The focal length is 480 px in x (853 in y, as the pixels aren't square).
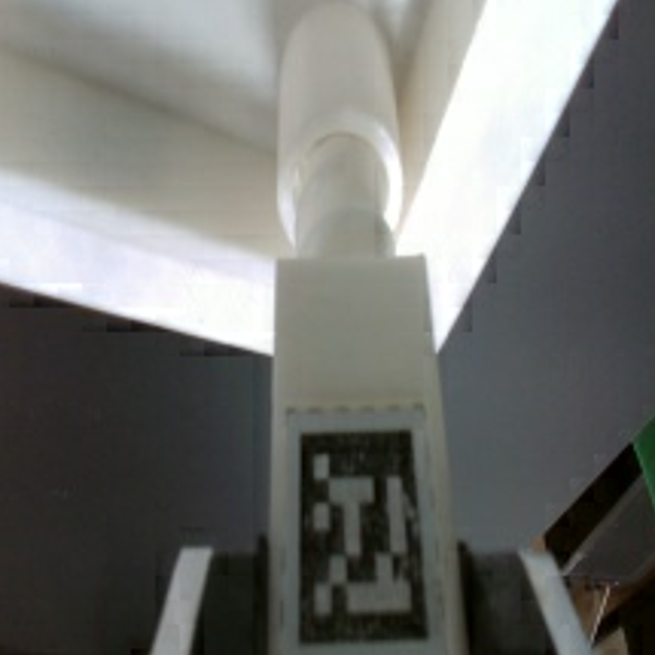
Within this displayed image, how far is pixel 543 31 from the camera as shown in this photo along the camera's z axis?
0.105 metres

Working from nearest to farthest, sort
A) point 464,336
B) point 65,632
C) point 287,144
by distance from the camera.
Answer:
point 287,144 < point 464,336 < point 65,632

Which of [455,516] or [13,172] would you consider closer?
[13,172]

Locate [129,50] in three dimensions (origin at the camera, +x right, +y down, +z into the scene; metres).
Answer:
(-0.054, -0.043, 0.132)

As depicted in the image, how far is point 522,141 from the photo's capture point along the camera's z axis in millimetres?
119

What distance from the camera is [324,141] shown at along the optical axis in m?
0.108

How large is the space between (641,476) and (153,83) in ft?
3.033

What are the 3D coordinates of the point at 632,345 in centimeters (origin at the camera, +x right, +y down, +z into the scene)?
(13.5, 0.5, 21.3)

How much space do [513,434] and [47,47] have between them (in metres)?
0.218

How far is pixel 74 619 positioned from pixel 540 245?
1.104ft

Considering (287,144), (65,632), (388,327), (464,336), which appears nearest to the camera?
(388,327)

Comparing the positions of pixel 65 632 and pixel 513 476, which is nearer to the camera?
pixel 513 476

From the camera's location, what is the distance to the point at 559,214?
0.569ft

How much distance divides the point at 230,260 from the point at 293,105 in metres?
0.032

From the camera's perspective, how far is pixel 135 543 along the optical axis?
291mm

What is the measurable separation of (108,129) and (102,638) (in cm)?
30.7

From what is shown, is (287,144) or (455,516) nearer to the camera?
(287,144)

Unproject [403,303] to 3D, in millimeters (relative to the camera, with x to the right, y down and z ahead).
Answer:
(13, -2, 81)

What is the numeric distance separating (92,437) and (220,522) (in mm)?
78

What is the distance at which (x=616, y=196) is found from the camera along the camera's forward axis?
170 mm

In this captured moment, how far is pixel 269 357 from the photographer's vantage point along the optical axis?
20.9 centimetres

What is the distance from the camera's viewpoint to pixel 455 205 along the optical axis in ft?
0.421

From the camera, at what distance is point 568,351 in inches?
8.39
